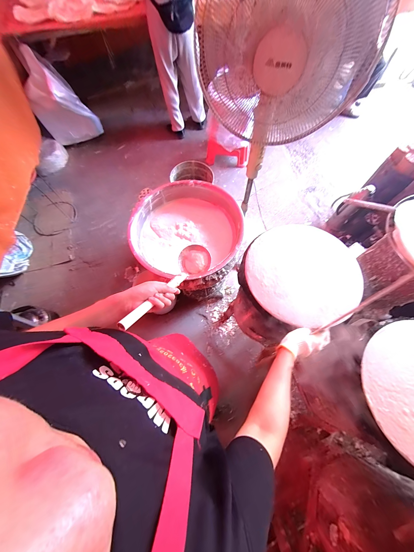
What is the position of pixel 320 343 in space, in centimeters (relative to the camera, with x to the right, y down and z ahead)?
(30.7, 18.2, 54.1)

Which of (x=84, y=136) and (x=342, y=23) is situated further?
(x=84, y=136)

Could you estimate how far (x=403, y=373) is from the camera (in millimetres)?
538

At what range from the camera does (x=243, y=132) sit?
6.183 ft

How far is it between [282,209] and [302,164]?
80.1cm

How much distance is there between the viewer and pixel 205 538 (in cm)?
16.6

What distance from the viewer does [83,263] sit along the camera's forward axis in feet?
5.584

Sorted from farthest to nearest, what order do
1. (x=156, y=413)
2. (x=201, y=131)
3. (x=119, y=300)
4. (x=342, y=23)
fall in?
(x=201, y=131), (x=342, y=23), (x=119, y=300), (x=156, y=413)

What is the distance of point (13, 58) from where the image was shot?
4.774 feet

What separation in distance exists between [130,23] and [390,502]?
3161 millimetres

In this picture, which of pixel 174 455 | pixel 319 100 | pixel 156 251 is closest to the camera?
pixel 174 455

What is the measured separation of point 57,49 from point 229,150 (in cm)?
172.4

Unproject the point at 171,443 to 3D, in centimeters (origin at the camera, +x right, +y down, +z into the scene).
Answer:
(-4.2, 19.9, 23.7)

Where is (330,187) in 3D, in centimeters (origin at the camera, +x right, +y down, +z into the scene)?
(126.1, -90.5, 204.5)

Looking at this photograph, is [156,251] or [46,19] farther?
[46,19]

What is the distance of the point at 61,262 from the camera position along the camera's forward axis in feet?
5.563

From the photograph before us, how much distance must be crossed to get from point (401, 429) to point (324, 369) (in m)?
0.276

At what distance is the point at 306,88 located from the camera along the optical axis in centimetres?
57.5

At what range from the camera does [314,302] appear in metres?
0.635

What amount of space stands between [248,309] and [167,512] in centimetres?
68.8

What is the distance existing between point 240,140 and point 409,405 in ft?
7.241

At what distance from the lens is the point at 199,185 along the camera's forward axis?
1.017m
